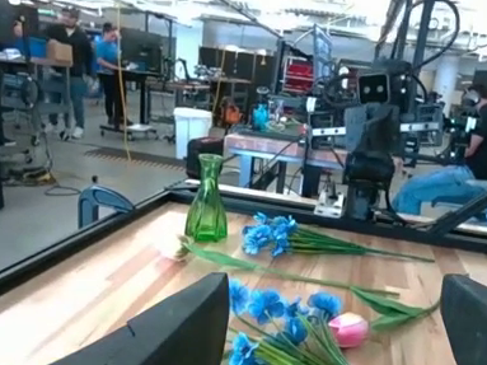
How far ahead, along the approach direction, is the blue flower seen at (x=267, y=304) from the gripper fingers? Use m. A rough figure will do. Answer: approx. 0.26 m
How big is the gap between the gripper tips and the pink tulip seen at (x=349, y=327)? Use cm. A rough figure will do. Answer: approx. 30 cm
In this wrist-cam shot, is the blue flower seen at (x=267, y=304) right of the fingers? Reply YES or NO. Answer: NO
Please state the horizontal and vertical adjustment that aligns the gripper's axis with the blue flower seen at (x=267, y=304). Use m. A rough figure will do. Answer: left by 0.05 m, down by 0.16 m
